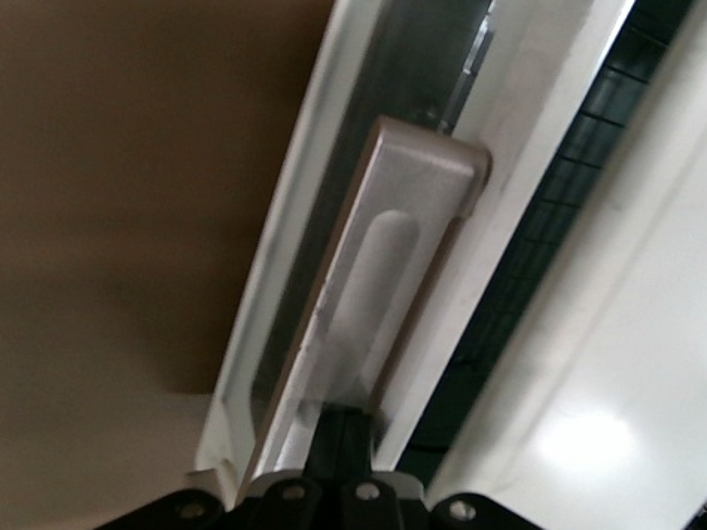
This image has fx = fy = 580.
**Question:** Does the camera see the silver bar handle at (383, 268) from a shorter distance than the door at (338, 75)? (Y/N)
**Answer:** Y.

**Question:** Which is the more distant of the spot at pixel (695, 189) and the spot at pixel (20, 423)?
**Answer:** The spot at pixel (20, 423).

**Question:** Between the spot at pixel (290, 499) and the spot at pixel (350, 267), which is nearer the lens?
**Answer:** The spot at pixel (290, 499).

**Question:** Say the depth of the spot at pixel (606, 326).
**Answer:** 15 centimeters.

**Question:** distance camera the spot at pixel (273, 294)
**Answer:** 29 centimeters.

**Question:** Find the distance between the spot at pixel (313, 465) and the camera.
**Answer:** 12 centimeters.

